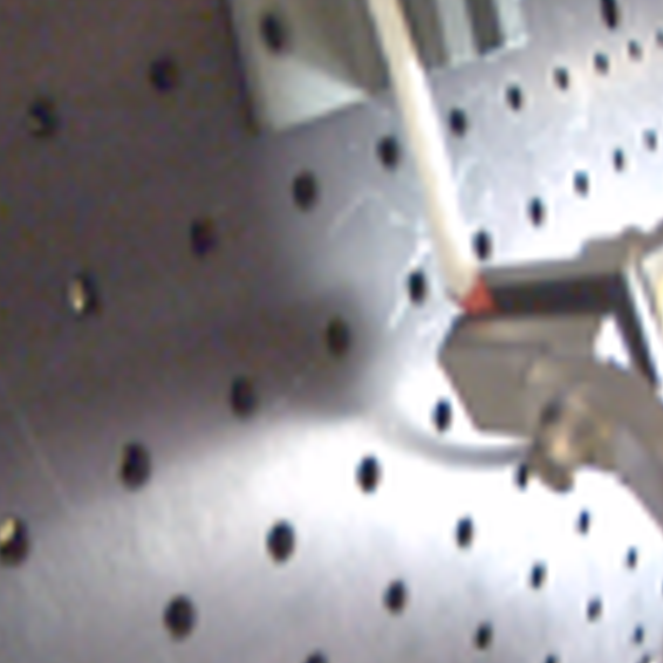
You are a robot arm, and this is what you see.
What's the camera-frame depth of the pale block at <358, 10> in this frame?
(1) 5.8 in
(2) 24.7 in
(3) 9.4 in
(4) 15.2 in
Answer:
1
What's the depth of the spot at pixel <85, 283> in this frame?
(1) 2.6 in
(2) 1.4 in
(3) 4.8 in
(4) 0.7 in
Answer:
3
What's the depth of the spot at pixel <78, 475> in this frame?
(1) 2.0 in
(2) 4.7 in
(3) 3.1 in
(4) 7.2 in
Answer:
2
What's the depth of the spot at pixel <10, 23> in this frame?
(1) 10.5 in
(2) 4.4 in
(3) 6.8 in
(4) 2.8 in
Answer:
2
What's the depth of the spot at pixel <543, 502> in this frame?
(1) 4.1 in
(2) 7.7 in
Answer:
2
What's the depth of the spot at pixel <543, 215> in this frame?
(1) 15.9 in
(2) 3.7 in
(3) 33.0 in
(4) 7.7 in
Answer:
4
